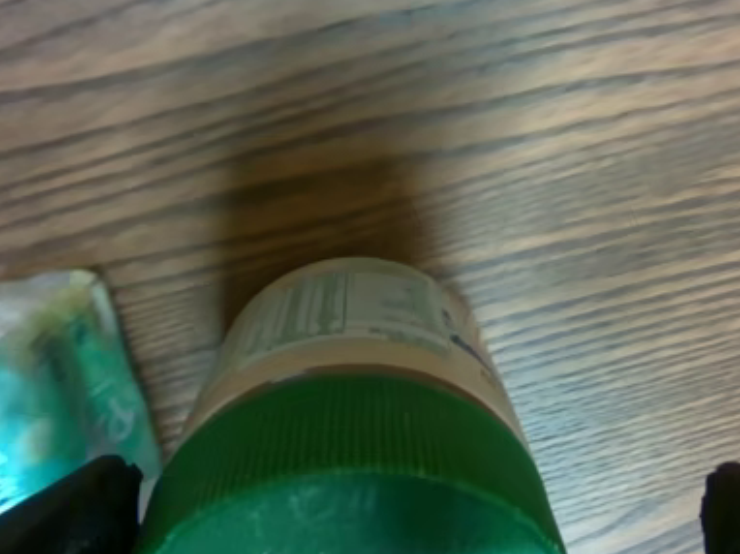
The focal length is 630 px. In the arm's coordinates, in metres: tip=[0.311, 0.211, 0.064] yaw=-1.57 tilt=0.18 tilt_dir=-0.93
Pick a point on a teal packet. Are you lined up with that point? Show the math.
Teal packet: at (0, 400)
Spot straight below the gripper: (434, 493)
Offset right in the picture: about -0.071 m
Offset up in the picture: about 0.007 m
Picture right, in the arm's axes = (cos(yaw), sin(yaw)) = (cos(-1.57), sin(-1.57)) = (0.001, -1.000)
Picture up, in the arm's axes = (-sin(yaw), cos(yaw)) = (1.000, 0.001)
Move = offset right * picture right + offset up * picture up = -0.071 * (0.001, -1.000) + 0.007 * (1.000, 0.001) = (0.007, 0.071) m
Target = tip + move = (0.311, 0.211) + (0.007, 0.071) = (0.318, 0.282) m
Distance to move = sqrt(0.007^2 + 0.071^2) = 0.071 m
Lined up (within 0.02 m)? 0.071 >= 0.02, so no
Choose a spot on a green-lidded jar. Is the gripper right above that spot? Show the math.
Green-lidded jar: at (349, 500)
Spot straight below the gripper: (434, 493)
Offset right in the picture: about -0.012 m
Offset up in the picture: about 0.012 m
Picture right, in the arm's axes = (cos(yaw), sin(yaw)) = (cos(-1.57), sin(-1.57)) = (0.001, -1.000)
Picture up, in the arm's axes = (-sin(yaw), cos(yaw)) = (1.000, 0.001)
Move = offset right * picture right + offset up * picture up = -0.012 * (0.001, -1.000) + 0.012 * (1.000, 0.001) = (0.012, 0.012) m
Target = tip + move = (0.311, 0.211) + (0.012, 0.012) = (0.323, 0.223) m
Distance to move = sqrt(0.012^2 + 0.012^2) = 0.017 m
Lined up (within 0.02 m)? 0.017 < 0.02, so yes
